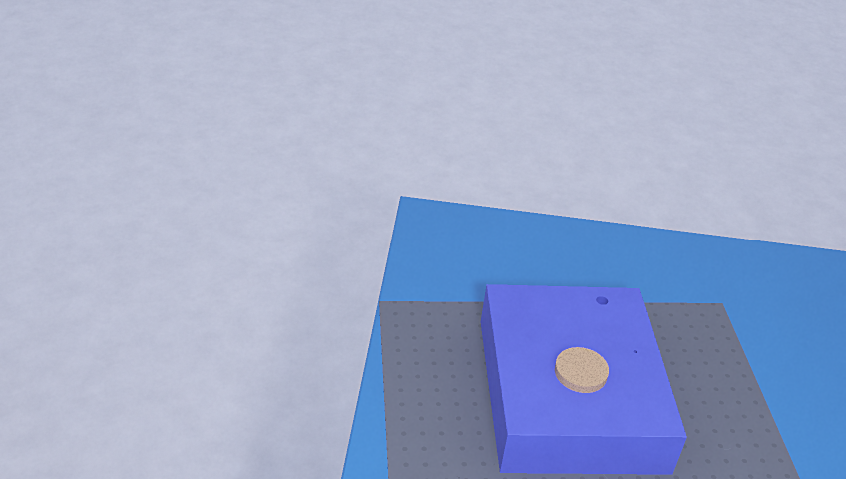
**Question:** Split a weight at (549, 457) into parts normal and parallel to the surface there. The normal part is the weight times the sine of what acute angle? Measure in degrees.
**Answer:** 0

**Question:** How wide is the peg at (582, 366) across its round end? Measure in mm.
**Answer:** 48

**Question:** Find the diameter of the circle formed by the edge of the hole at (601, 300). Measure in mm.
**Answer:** 12

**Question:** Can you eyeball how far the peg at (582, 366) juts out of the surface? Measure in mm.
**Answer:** 9

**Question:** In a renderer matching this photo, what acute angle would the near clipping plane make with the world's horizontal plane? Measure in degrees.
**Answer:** 50

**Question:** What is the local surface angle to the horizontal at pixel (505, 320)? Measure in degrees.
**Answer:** 0

